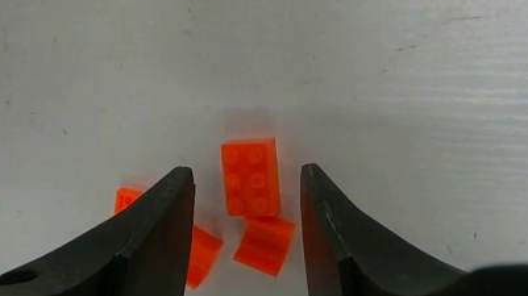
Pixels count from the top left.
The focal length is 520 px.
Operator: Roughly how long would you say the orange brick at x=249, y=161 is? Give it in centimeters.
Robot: I make the orange brick at x=249, y=161 about 2.4 centimeters.
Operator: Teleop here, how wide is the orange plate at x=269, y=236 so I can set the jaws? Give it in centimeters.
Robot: It measures about 1.5 centimeters.
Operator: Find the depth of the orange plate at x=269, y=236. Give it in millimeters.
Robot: 171 millimeters from the camera.
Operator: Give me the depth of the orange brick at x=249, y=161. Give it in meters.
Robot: Looks like 0.165 meters.
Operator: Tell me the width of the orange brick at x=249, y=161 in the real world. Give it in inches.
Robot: That'd be about 0.7 inches.
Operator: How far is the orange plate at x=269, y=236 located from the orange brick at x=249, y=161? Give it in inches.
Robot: About 1.0 inches, straight-line.
